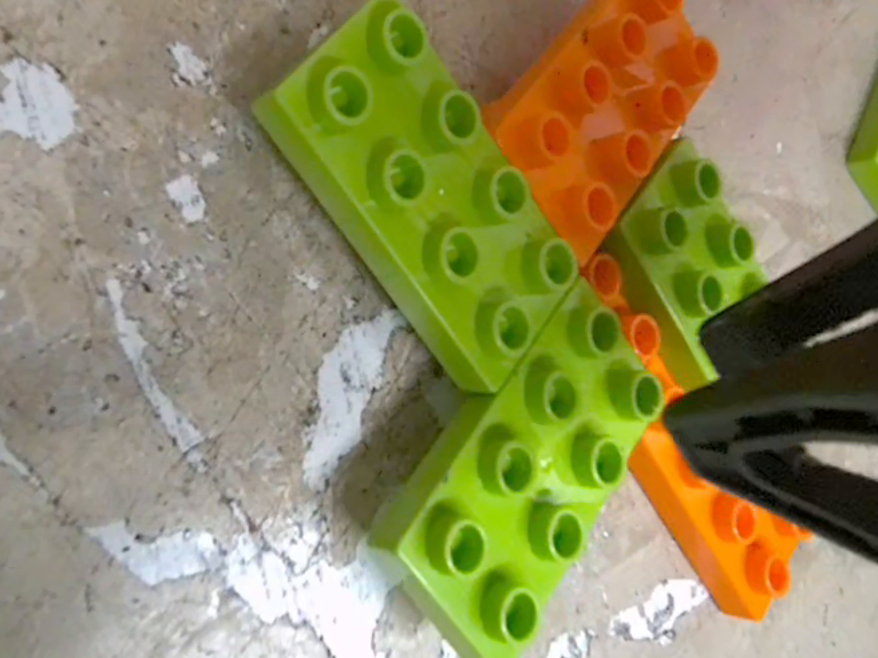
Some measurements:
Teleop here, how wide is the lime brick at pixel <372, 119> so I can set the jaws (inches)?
1.3 inches
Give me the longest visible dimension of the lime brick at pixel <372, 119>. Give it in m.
0.061 metres
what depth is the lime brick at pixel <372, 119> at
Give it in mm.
151 millimetres
